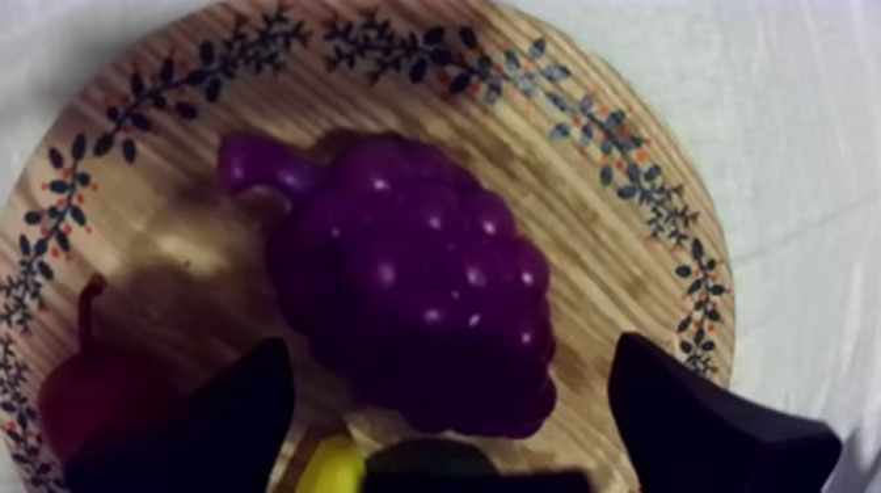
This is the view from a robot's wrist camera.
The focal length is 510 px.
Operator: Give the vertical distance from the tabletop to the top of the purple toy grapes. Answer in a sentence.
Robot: It reaches 2.1 inches.
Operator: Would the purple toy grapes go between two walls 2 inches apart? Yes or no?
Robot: No
